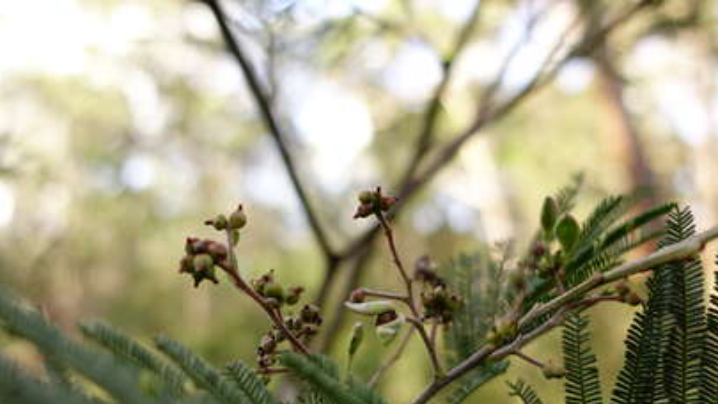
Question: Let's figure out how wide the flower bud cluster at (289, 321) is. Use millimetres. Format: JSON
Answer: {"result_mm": 10}

